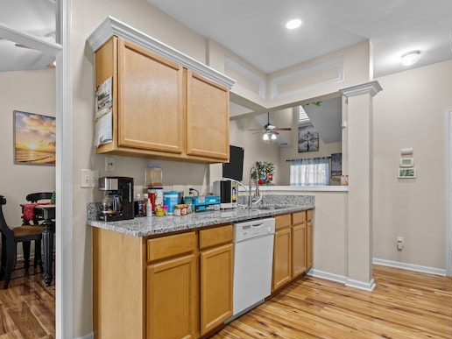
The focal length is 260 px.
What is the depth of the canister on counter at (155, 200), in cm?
218.8
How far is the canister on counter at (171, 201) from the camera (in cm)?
230.5
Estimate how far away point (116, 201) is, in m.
1.90
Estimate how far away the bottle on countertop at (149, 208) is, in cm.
212.3
